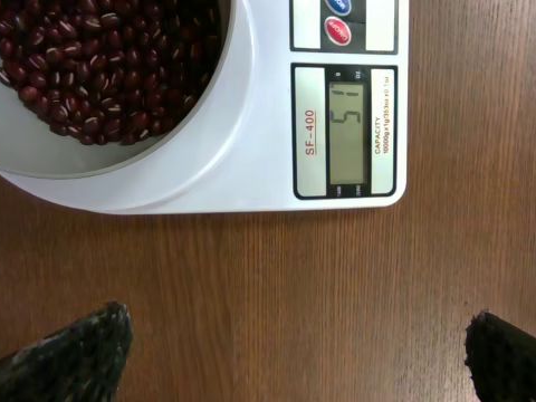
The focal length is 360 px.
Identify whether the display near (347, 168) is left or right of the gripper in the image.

Right.

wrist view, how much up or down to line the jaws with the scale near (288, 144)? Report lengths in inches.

0.7 in up.

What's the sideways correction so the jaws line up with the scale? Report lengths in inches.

0.3 in left.

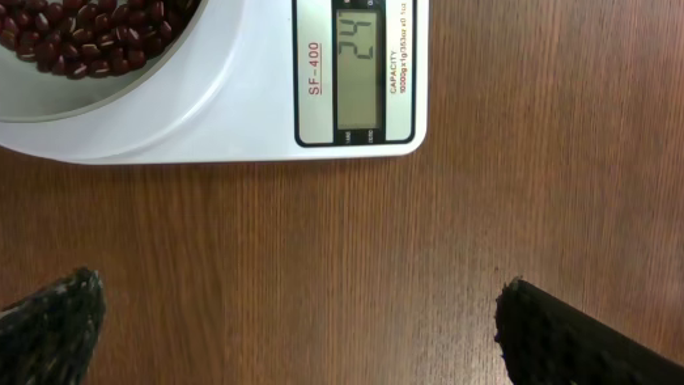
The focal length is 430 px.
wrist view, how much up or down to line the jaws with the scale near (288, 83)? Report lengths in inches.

0.7 in up.

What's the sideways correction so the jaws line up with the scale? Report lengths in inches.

0.3 in left.

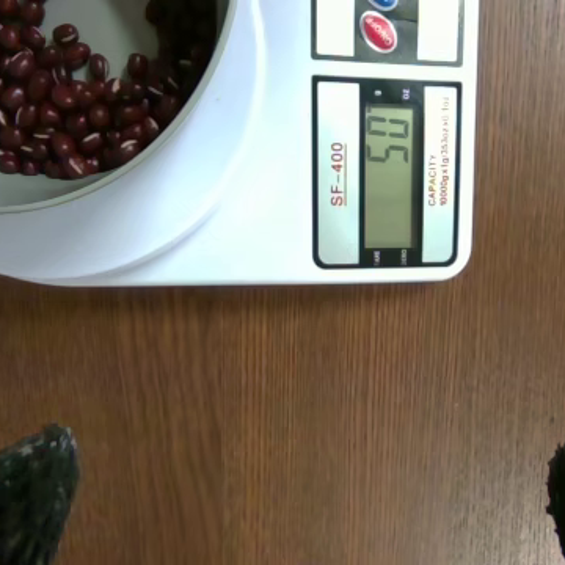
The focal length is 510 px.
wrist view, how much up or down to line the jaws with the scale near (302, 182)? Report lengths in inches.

0.9 in up.

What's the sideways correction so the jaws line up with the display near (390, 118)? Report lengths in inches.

1.0 in right.

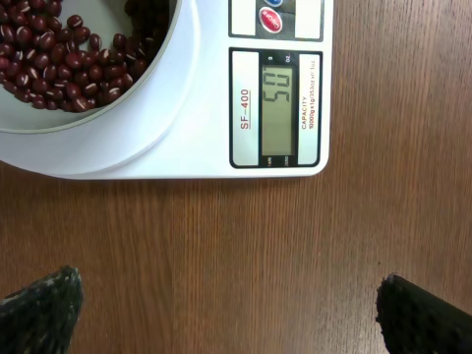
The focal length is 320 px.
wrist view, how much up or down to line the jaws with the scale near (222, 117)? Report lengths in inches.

0.9 in up.

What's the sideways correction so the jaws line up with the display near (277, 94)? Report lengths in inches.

1.0 in right.

